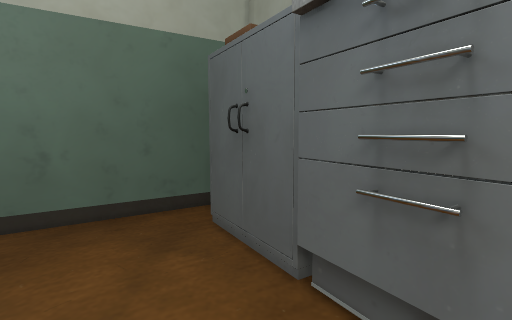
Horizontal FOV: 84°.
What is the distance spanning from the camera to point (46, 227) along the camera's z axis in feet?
4.852

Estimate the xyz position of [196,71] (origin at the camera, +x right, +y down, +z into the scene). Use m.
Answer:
(-0.382, -0.569, 1.822)

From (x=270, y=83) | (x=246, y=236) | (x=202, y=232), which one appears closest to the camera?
(x=270, y=83)

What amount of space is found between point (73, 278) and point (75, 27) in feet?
4.072

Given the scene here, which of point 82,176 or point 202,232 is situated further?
point 82,176

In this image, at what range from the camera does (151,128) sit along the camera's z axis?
170.9 cm

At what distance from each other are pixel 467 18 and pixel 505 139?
0.674 ft

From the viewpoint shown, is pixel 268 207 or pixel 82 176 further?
pixel 82 176

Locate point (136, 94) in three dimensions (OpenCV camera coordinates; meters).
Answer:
(-0.695, -0.381, 1.649)

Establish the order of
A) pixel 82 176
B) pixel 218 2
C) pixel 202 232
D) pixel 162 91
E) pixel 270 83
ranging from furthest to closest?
pixel 218 2 → pixel 162 91 → pixel 82 176 → pixel 202 232 → pixel 270 83

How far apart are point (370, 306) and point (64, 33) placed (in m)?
1.786

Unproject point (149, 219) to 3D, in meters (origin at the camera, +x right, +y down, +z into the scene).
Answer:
(-0.611, 0.341, 1.626)

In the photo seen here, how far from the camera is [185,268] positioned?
3.422 ft

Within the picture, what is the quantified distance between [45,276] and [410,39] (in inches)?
50.80

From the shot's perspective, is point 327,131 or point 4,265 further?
point 4,265

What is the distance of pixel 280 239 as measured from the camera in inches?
40.17

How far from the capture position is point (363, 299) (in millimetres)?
752

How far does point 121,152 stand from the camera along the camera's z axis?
163.4 cm

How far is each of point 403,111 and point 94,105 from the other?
1.542 metres

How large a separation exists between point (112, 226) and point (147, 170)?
373 millimetres

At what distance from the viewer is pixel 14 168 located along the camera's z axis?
139.1cm

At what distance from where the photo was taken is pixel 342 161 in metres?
0.704

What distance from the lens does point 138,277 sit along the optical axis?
980 mm
